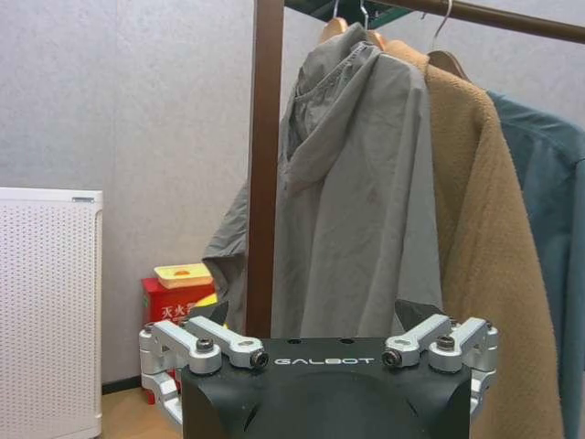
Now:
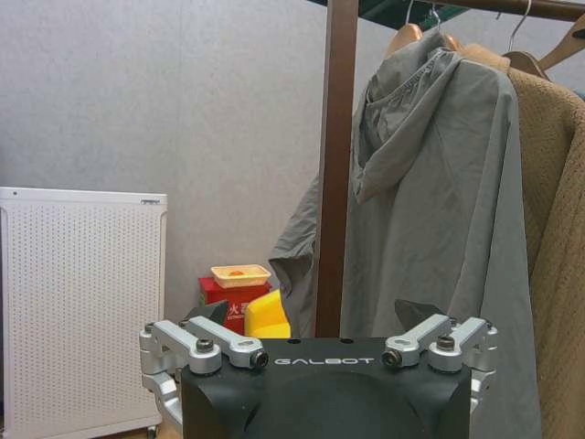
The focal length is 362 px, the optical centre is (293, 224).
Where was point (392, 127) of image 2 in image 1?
[316, 121]
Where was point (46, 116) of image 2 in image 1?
out of view
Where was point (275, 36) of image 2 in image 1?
[220, 28]
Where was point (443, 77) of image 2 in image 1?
[362, 70]
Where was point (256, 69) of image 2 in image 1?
[200, 62]
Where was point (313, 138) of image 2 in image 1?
hidden
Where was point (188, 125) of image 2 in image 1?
[127, 118]
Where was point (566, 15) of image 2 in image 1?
[481, 17]
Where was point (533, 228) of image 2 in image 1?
[447, 222]
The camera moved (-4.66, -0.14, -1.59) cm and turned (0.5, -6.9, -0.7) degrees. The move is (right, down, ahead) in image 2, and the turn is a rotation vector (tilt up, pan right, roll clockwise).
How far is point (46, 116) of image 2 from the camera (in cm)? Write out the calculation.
In image 1: out of view, so can't triangulate
Depth ≈ 156.0 cm
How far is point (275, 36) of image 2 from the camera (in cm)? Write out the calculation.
In image 1: (220, 28)
Lens distortion: small
Without the rotation = (220, 28) rotated by (-0.5, 6.9, 0.7) degrees = (267, 35)
Disparity in x = 267 - 275 = -8 px, too small to triangulate
Depth ≈ 194.9 cm
